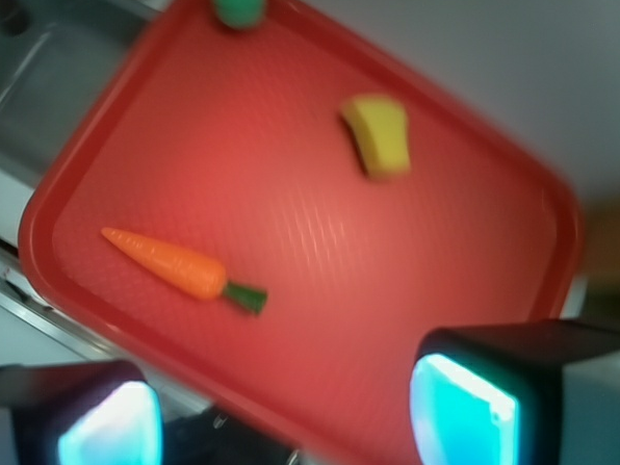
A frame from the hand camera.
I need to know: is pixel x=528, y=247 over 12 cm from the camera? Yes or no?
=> Yes.
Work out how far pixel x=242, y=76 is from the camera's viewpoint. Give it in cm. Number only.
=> 26.7
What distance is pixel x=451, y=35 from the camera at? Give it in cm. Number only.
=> 30.5
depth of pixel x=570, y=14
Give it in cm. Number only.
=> 33.7
